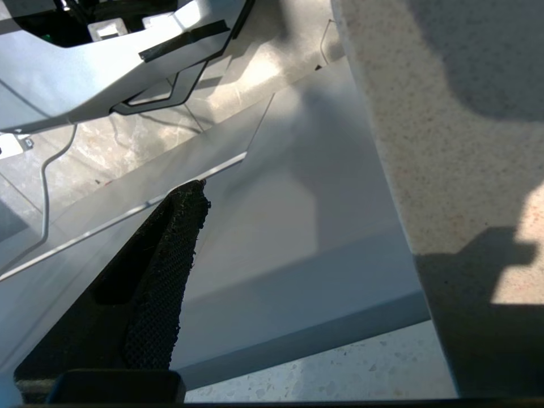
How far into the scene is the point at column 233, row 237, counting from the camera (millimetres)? In camera coordinates, the point at column 233, row 237 has a depth of 324 millimetres.
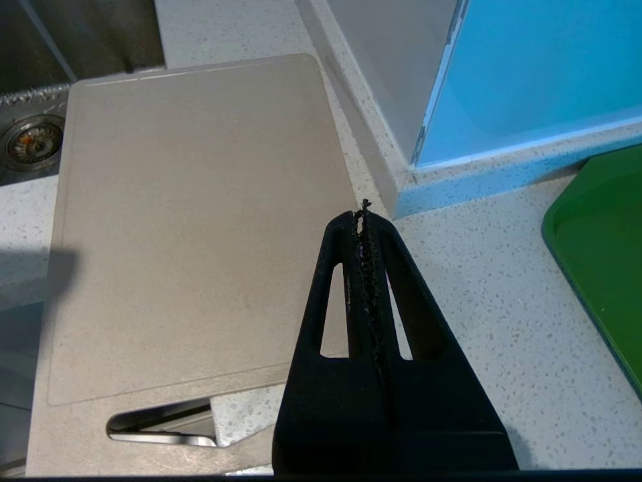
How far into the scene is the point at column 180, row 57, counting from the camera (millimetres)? In camera coordinates, the point at column 180, row 57 has a depth of 458 millimetres.
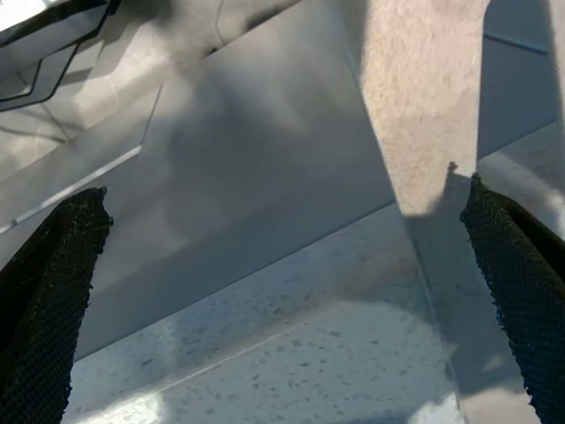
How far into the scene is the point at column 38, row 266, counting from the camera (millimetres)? In camera coordinates, the point at column 38, row 266 has a depth of 91 millimetres.
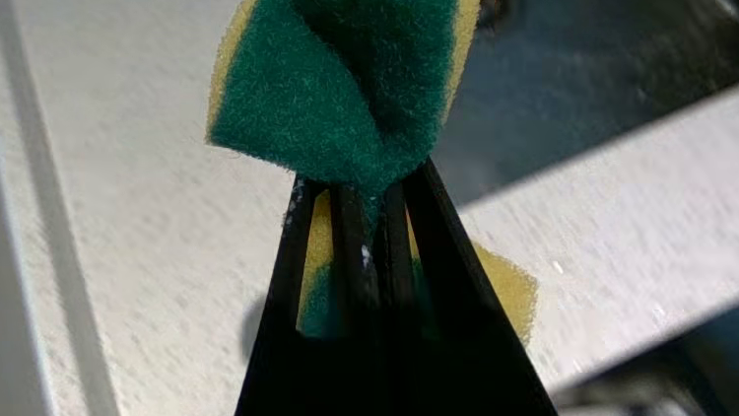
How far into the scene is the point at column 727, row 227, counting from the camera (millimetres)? In camera coordinates, the point at column 727, row 227 has a depth of 355 millimetres.
